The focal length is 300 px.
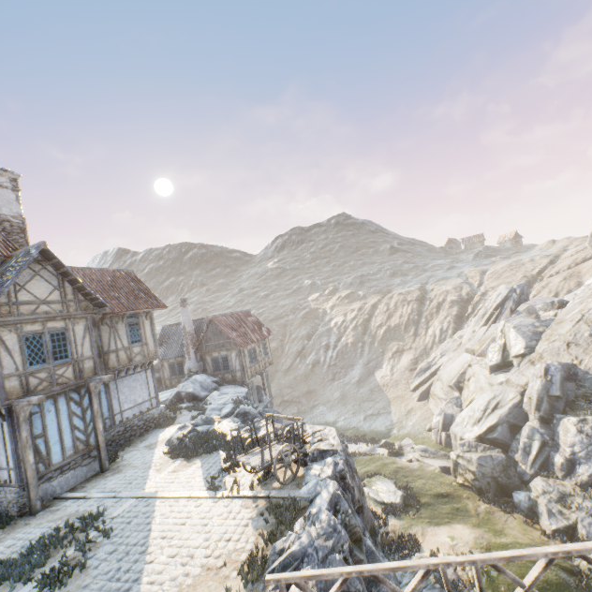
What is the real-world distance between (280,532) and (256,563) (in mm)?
1177

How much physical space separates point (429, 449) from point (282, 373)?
93.7ft

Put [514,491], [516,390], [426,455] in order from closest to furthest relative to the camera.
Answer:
1. [514,491]
2. [516,390]
3. [426,455]

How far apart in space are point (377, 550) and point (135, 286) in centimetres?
1834

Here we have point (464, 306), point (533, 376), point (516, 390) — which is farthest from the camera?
point (464, 306)

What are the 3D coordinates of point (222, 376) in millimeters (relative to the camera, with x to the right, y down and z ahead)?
(-6384, 7018, 26112)

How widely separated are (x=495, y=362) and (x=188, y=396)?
26154 millimetres

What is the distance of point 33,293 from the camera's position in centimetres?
1212

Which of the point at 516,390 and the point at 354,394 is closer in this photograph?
the point at 516,390

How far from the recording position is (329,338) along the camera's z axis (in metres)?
55.8

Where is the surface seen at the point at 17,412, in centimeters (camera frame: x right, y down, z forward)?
(-997, 420, 1076)

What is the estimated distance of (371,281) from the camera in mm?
78413

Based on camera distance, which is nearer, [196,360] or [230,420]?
[230,420]

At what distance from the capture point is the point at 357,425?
3444 centimetres

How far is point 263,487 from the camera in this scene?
31.8 ft

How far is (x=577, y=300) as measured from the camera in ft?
79.7

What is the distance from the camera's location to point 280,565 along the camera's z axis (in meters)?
6.44

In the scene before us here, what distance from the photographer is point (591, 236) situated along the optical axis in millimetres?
23141

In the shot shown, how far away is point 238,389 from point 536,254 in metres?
64.3

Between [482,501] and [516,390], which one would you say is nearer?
[482,501]

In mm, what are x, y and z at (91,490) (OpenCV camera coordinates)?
(-7964, 7591, 11709)

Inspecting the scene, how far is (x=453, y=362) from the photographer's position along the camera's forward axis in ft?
111

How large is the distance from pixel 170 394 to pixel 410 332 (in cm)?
3820
